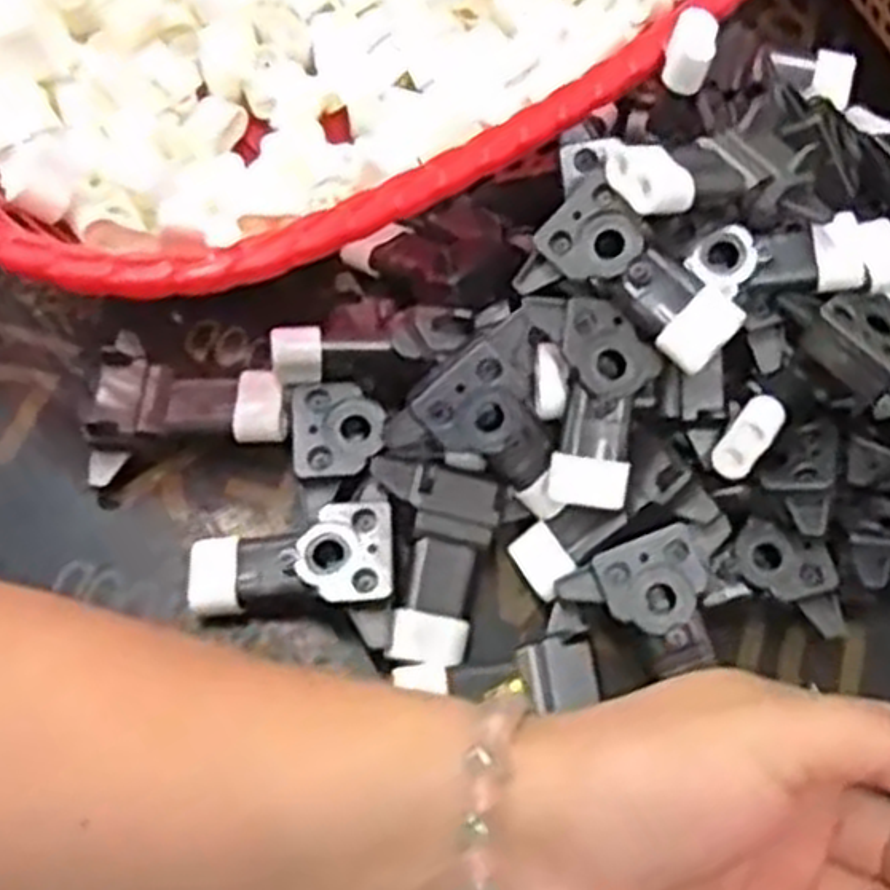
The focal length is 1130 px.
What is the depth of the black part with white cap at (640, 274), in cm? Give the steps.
Endpoints: (561, 204), (719, 350)
True size: about 6.8 cm
Size in pixels = sqrt((719 - 561)^2 + (350 - 204)^2) = 215 px
Distance = focal length * true size / size in pixels = 1130 * 6.8 / 215 = 35.7 cm
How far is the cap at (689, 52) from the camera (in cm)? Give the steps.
Endpoints: (706, 8), (674, 94)
True size: about 3.0 cm
Size in pixels = sqrt((706 - 674)^2 + (94 - 8)^2) = 92 px
Distance = focal length * true size / size in pixels = 1130 * 3.0 / 92 = 36.8 cm
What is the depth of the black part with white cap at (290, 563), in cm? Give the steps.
Endpoints: (188, 569), (393, 551)
True size: about 6.7 cm
Size in pixels = sqrt((393 - 188)^2 + (569 - 551)^2) = 206 px
Distance = focal length * true size / size in pixels = 1130 * 6.7 / 206 = 36.8 cm
